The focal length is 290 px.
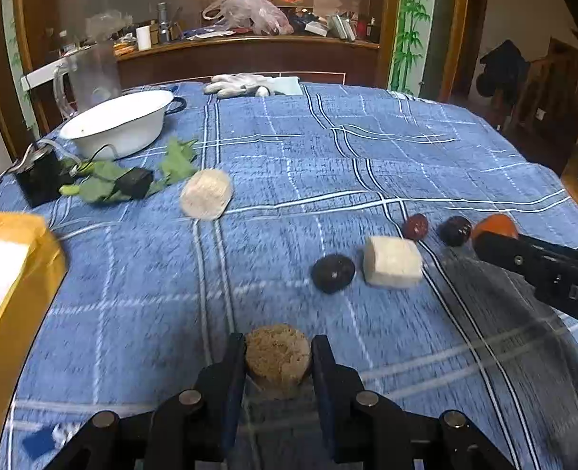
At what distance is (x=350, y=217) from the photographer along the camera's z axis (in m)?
0.231

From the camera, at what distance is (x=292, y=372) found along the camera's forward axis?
100 mm

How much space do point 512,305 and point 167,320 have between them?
246 mm

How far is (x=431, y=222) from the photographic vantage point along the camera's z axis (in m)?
0.237

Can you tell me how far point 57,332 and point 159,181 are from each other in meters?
0.162

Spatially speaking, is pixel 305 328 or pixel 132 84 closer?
pixel 305 328

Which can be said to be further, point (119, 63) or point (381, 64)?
point (381, 64)

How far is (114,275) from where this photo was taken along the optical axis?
0.179 meters

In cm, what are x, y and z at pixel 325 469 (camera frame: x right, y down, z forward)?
(1.8, 10.6, 10.3)

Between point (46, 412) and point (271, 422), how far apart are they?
134mm

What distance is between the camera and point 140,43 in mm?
664

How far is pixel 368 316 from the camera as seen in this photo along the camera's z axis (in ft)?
0.551

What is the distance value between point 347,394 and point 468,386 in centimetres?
11.1

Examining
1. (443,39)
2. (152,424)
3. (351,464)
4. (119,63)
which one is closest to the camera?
(152,424)

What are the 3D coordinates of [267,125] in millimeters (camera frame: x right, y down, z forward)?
(-27, -143, 364)

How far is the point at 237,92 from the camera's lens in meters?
0.454

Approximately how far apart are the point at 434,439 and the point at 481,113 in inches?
162.43

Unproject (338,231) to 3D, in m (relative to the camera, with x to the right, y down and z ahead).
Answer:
(0.037, -0.003, 0.218)

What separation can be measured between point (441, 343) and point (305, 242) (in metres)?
0.115

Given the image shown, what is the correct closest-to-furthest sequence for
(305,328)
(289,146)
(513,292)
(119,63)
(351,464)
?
(351,464) → (305,328) → (513,292) → (289,146) → (119,63)

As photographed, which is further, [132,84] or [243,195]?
[132,84]

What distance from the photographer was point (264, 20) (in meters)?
0.672

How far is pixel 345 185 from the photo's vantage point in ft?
0.874
